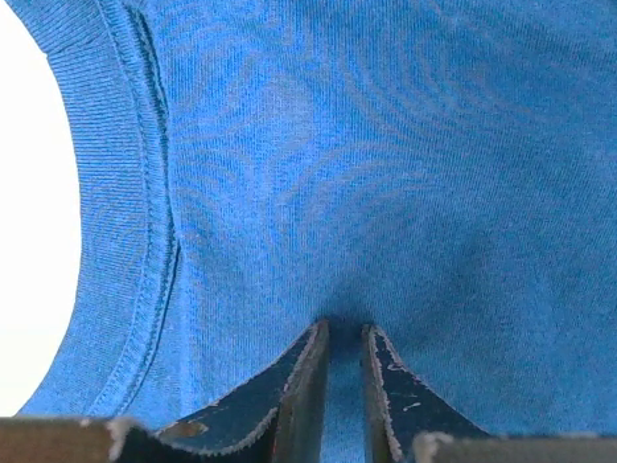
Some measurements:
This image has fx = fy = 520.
1. What is the distance between the camera and the t-shirt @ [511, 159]?
13.0 cm
2. Operator check: the t-shirt left or right of TCP?
right
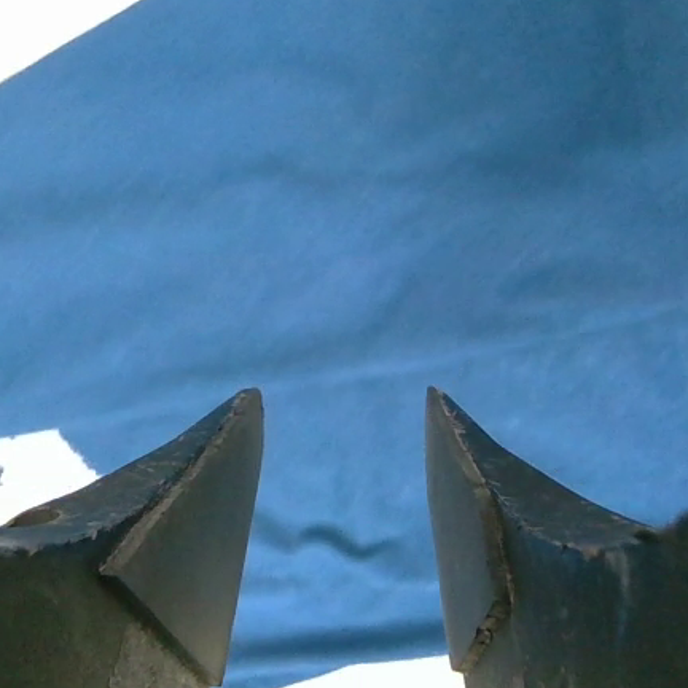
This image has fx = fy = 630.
3. What is the distance between the camera and the navy cloth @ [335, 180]?
20.3 cm
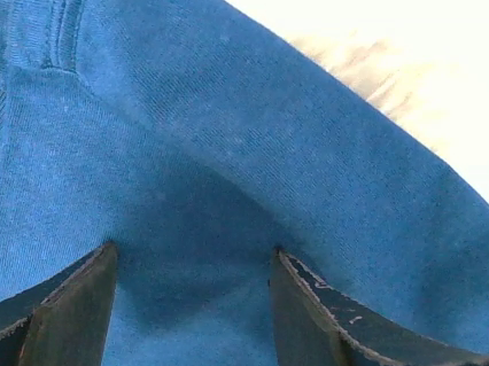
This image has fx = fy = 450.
4. What is the distance between the camera and the navy cloth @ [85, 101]?
13.7 cm
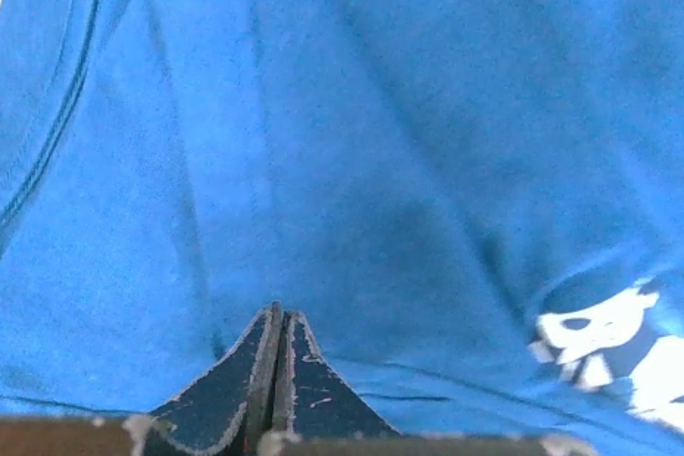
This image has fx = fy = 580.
5. What is the distance between the camera and the blue cloth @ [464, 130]?
17.9 cm
